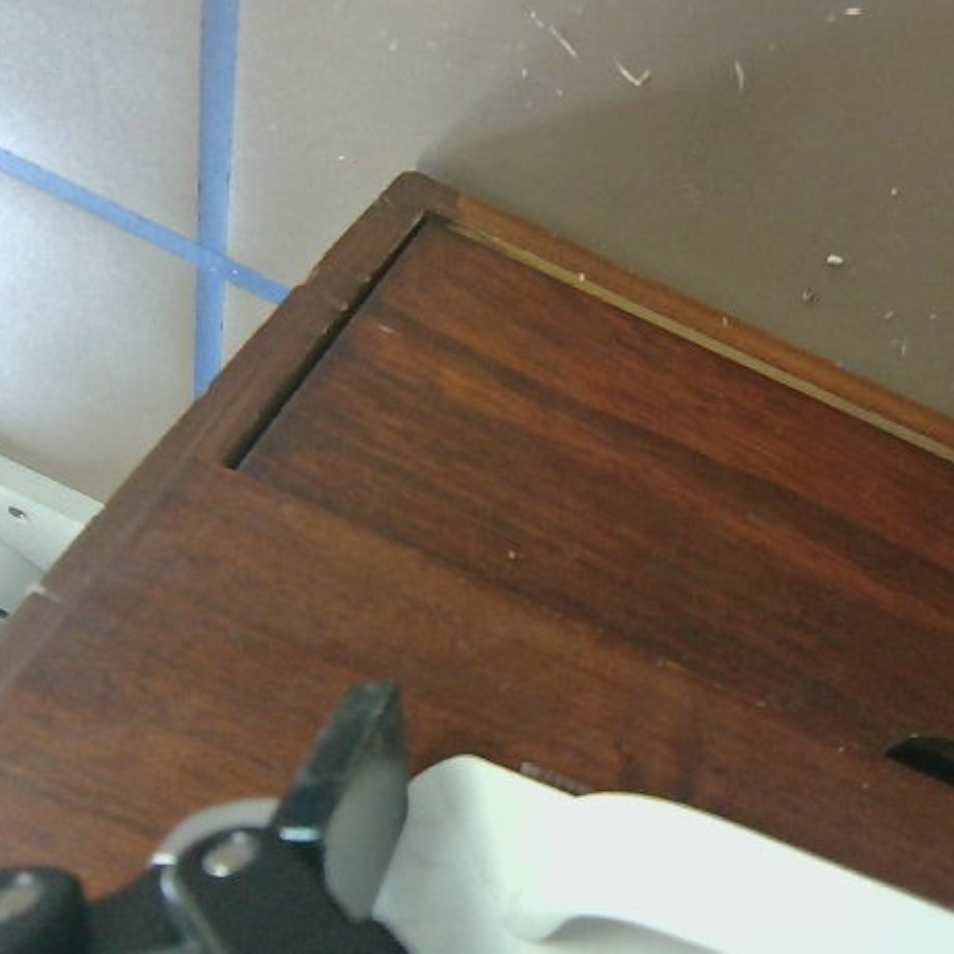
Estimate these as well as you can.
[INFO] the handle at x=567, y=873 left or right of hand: Left.
